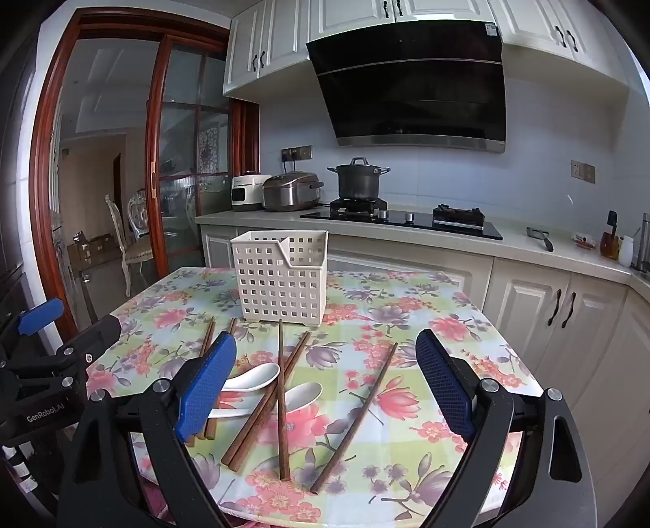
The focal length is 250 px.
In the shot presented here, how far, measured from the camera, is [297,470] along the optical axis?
0.570 feet

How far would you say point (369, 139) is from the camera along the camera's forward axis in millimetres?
1196

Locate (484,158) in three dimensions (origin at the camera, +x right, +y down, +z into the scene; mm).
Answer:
(796, -558, 997)

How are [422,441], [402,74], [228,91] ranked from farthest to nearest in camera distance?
1. [228,91]
2. [402,74]
3. [422,441]

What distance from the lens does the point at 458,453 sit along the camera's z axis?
172mm

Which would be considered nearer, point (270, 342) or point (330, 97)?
point (270, 342)

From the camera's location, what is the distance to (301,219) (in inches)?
39.53

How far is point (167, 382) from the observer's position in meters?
0.067

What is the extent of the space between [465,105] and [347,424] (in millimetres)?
1226

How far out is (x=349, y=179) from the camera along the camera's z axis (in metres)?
1.052

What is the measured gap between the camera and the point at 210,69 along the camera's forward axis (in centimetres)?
125.0

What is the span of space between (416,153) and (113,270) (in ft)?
14.056

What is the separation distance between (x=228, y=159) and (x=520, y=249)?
73.88 inches

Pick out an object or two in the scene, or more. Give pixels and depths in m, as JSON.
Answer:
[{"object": "white perforated utensil basket", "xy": [282, 278], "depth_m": 0.390}, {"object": "floral table", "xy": [447, 321], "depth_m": 0.420}]

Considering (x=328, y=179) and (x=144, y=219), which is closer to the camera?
(x=328, y=179)

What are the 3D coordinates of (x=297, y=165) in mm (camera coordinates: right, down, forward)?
(-193, -696, 1582)

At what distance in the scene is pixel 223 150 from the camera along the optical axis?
161.0 cm

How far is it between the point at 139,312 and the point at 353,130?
4.125 feet
